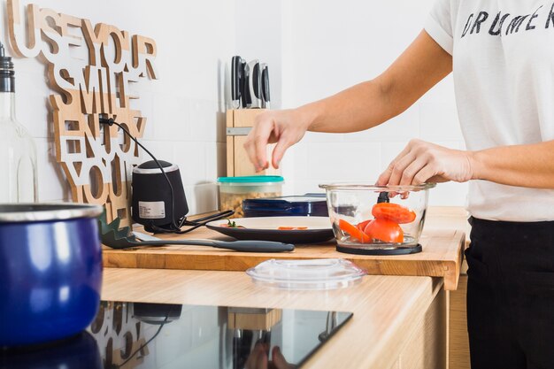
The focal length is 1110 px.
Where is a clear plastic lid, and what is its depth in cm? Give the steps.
Location: (306, 273)
Edge pixels: (246, 272), (366, 273)
Size in the image = √((366 − 246)² + (273 − 272)²) = 120 px
True size ≈ 16.4 cm
Depth = focal length × true size ÷ size in the image = 1110 × 16.4 ÷ 120 = 151.7 cm
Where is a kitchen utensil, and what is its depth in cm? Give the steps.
Location: (132, 241)
Edge pixels: (102, 234), (293, 249)
Size in the image = √((293 − 102)² + (249 − 234)²) = 192 px
True size ≈ 29.9 cm
Depth = focal length × true size ÷ size in the image = 1110 × 29.9 ÷ 192 = 172.9 cm
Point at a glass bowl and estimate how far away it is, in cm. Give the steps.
Location: (377, 215)
Edge pixels: (329, 212), (424, 218)
Size in the image = √((424 − 329)² + (218 − 212)²) = 95 px
True size ≈ 14.7 cm
Depth = focal length × true size ÷ size in the image = 1110 × 14.7 ÷ 95 = 171.8 cm
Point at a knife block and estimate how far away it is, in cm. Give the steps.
Location: (238, 141)
Edge pixels: (237, 109), (247, 174)
Size in the image = √((247 − 237)² + (174 − 109)²) = 66 px
True size ≈ 15.4 cm
Depth = focal length × true size ÷ size in the image = 1110 × 15.4 ÷ 66 = 259.0 cm
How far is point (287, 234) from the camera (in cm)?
179.9
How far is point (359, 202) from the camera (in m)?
1.726
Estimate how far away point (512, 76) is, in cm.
179.2
